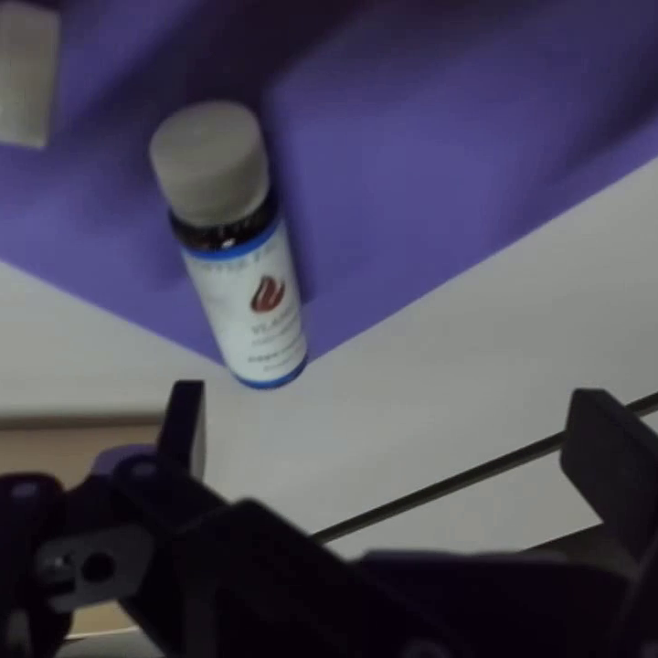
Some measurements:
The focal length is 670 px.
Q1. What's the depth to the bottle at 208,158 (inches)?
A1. 5.2 inches.

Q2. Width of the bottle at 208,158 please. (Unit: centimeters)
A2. 2.4 centimeters.

